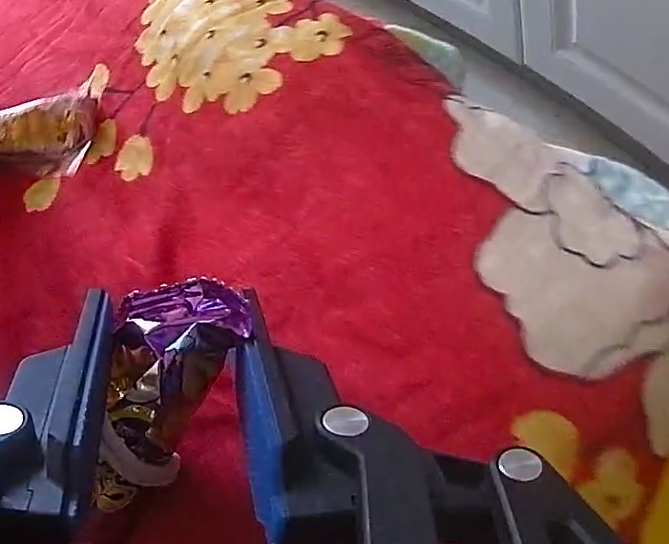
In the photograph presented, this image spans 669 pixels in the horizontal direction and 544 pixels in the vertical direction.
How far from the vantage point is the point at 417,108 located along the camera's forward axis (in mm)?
157

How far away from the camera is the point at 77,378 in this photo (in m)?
0.09

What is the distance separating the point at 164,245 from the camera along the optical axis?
0.16 metres

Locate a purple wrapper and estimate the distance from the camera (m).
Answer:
(177, 350), 0.105 m

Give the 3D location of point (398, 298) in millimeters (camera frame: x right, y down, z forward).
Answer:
(14, 6, 131)

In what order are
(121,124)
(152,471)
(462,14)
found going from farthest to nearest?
1. (462,14)
2. (121,124)
3. (152,471)

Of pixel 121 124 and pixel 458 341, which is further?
pixel 121 124

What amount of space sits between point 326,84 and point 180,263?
66 millimetres

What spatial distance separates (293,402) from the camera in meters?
0.09

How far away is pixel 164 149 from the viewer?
0.575ft

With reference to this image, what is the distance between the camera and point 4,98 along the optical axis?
0.22m

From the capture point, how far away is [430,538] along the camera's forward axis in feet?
0.22

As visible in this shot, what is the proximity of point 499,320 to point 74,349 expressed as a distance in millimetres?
86

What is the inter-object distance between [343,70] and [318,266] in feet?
0.21

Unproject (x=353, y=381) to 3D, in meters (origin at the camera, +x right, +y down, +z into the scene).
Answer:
(0.005, 0.023, 0.125)

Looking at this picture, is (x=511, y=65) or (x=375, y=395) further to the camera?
(x=511, y=65)

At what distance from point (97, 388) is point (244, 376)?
0.085ft

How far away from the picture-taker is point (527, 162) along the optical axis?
5.83 inches
